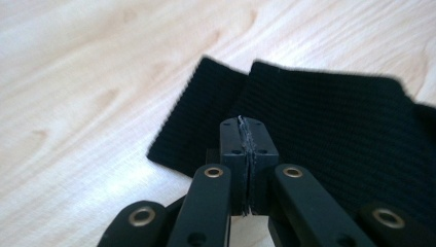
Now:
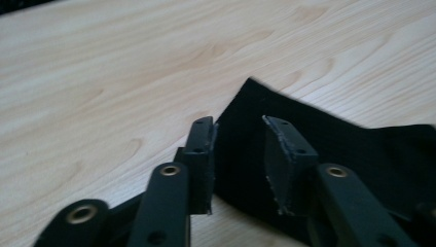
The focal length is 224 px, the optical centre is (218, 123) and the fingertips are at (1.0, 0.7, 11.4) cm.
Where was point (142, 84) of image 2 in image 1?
[43, 66]
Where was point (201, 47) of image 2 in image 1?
[109, 13]
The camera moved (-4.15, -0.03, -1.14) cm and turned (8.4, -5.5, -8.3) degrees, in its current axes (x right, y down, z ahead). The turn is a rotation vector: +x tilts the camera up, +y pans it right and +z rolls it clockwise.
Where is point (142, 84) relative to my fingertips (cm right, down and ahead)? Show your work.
Same point in image 1: (43, 66)
Lens distortion: small
Corrected for the turn = (43, 66) rotated by (-8.4, 5.5, 8.3) degrees = (87, 82)
Disparity in x = 87 - 142 = -55 px
Pixels from centre = 87 - 218 = -131 px
Depth = (focal length × move right - pixels from centre × move ahead) / disparity = (224 × (-4.15) - (-131) × (-1.14)) / (-55) = (-929.6 - 149.34) / (-55) = -1078.94 / (-55) = 19.6 cm
Right of the camera = (x - centre x) × depth / focal length = (142 - 218) × 19.6 / 224 = -6.7 cm
Down from the camera = (y - centre y) × depth / focal length = (84 - 123) × 19.6 / 224 = -3.4 cm
Offset = (right, down, depth) - fingertips = (-6.7, -3.4, 19.6) - (1.0, 0.7, 11.4) = (-7.7, -4.1, 8.2) cm
Between the fingers? no
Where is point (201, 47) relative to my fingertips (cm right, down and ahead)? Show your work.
Same point in image 1: (109, 13)
Lens distortion: small
Corrected for the turn = (109, 13) rotated by (-8.4, 5.5, 8.3) degrees = (153, 43)
Disparity in x = 153 - 201 = -48 px
Pixels from centre = 153 - 218 = -65 px
Depth = (focal length × move right - pixels from centre × move ahead) / disparity = (224 × (-4.15) - (-65) × (-1.14)) / (-48) = (-929.6 - 74.1) / (-48) = -1003.7 / (-48) = 20.9 cm
Right of the camera = (x - centre x) × depth / focal length = (201 - 218) × 20.9 / 224 = -1.6 cm
Down from the camera = (y - centre y) × depth / focal length = (47 - 123) × 20.9 / 224 = -7.1 cm
Offset = (right, down, depth) - fingertips = (-1.6, -7.1, 20.9) - (1.0, 0.7, 11.4) = (-2.6, -7.8, 9.5) cm
Between the fingers? no
